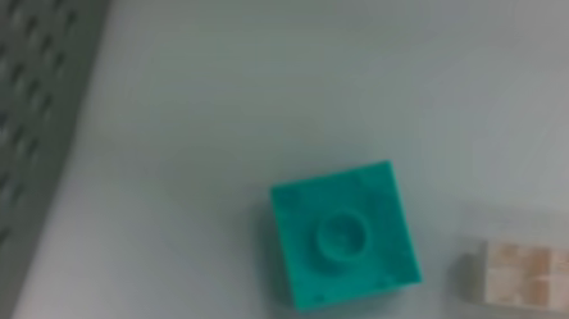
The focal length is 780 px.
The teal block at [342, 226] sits 195 mm from the camera.
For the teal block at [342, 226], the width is 31 mm.
